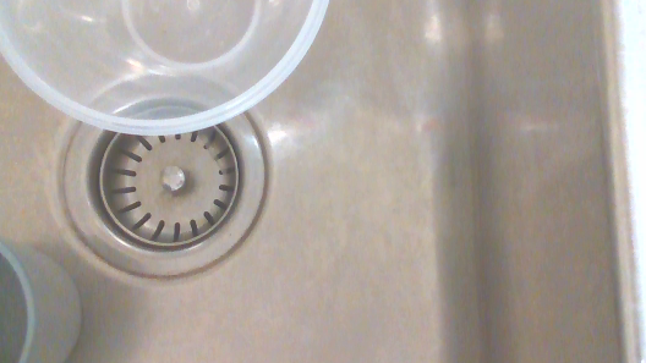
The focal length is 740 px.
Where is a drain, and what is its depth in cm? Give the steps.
Location: (168, 186)
Edge pixels: (101, 195), (238, 184)
Size in the image = √((238 − 101)² + (195 − 184)²) = 137 px
Actual size ≈ 7.5 cm
Distance = focal length × actual size / size in the image = 740 × 7.5 / 137 = 40.5 cm
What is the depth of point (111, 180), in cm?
41.0
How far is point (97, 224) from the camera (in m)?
0.403
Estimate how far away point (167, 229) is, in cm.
40.6
